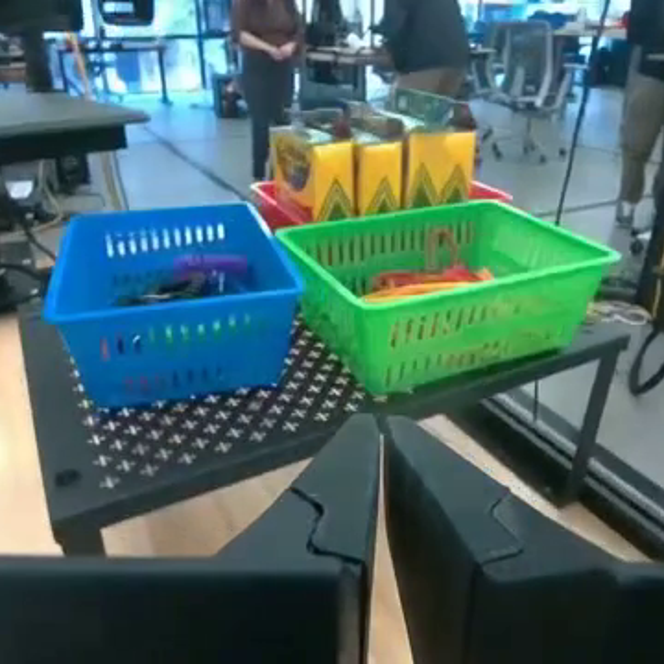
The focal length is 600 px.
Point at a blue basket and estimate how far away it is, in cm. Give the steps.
Pixel: (181, 349)
Edges: (45, 315), (300, 292)
Apparent span = √((300 - 45)² + (315 - 292)²) = 256 px
Real span ≈ 10.7 cm
Distance from the camera = focal length · real span / apparent span = 600 · 10.7 / 256 = 25.1 cm
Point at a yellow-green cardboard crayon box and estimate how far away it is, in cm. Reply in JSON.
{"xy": [312, 157], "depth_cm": 35.6}
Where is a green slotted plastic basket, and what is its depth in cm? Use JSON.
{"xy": [406, 342], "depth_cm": 27.2}
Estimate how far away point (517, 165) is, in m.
4.879
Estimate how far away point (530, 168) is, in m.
4.757
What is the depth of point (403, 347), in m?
0.274
